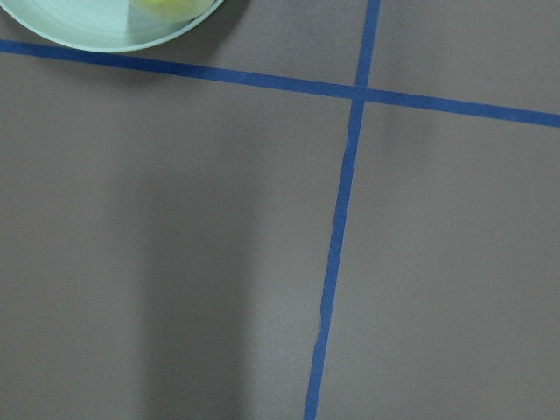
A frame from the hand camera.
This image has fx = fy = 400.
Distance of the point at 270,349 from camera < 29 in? Yes
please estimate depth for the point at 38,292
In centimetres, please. 34.0 cm
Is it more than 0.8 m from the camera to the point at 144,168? No
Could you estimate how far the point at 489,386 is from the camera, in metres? 0.335 m
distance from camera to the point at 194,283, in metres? 0.336 m
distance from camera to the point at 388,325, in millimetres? 334 mm
